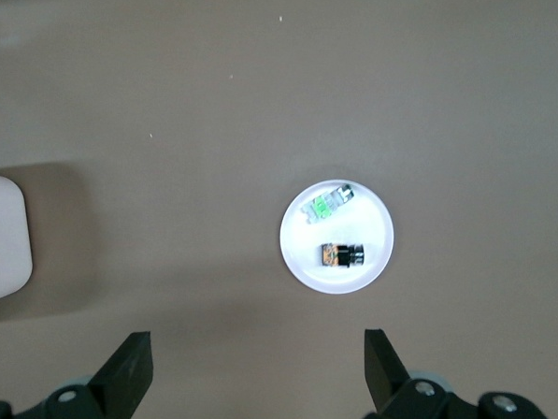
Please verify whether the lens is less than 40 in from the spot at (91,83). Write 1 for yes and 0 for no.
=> 1
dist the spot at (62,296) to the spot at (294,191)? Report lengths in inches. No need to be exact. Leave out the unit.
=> 17
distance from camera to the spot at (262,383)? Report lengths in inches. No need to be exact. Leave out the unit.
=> 24
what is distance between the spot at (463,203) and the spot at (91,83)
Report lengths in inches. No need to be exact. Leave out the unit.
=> 26
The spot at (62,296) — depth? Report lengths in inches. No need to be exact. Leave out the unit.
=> 24
